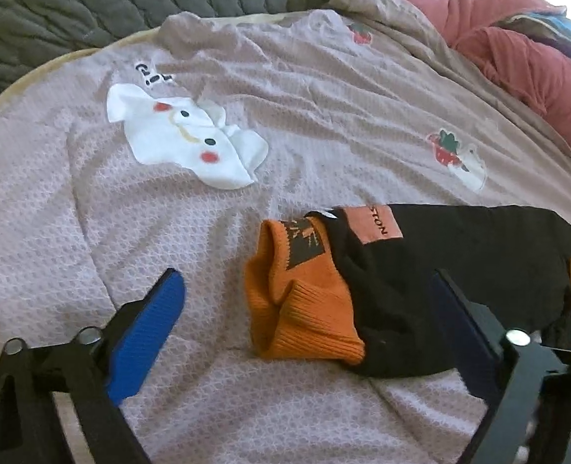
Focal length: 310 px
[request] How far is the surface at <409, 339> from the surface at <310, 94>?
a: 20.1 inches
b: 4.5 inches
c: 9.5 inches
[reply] c
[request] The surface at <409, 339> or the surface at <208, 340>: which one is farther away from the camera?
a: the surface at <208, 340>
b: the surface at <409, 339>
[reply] b
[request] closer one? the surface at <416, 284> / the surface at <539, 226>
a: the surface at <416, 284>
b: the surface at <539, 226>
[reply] a
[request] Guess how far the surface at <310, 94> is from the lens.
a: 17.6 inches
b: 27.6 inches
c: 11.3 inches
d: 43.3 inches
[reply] c
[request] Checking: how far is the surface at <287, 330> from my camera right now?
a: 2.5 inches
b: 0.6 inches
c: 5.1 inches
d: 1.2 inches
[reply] c
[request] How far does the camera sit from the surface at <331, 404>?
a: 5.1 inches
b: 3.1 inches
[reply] a
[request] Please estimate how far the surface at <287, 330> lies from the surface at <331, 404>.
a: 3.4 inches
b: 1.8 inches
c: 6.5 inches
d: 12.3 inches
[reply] b
